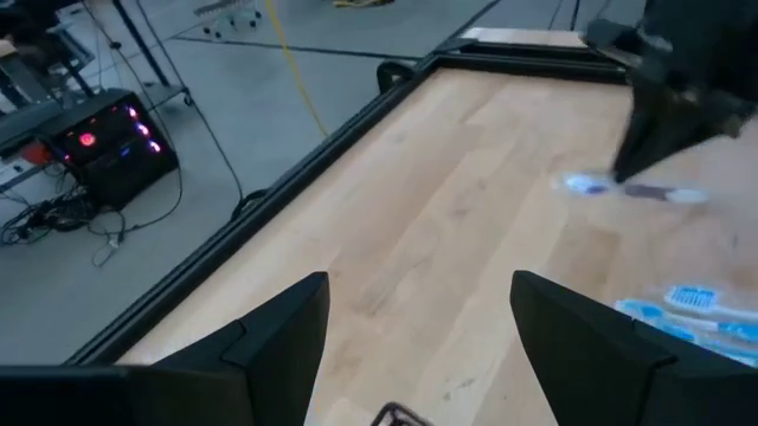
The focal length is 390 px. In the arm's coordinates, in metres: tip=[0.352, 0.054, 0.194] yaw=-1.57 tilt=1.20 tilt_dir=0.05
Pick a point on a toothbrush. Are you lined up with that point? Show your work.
Toothbrush: pixel (695, 299)
Going straight down, the gripper lands: below the picture
Gap right in the picture ≈ 0.206 m
Gap up in the picture ≈ 0.108 m
Picture right, in the arm's axes = (cos(yaw), sin(yaw)) = (cos(-1.57), sin(-1.57)) = (0.001, -1.000)
Picture up, in the arm's axes = (-sin(yaw), cos(yaw)) = (1.000, 0.001)
Move = gap right * picture right + gap up * picture up = 0.206 * (0.001, -1.000) + 0.108 * (1.000, 0.001) = (0.108, -0.206) m
Target = tip + move = (0.352, 0.054) + (0.108, -0.206) = (0.460, -0.152) m
Distance to move = sqrt(0.108^2 + (-0.206)^2) = 0.233 m
Lined up (within 0.02 m)? 0.233 >= 0.02, so no
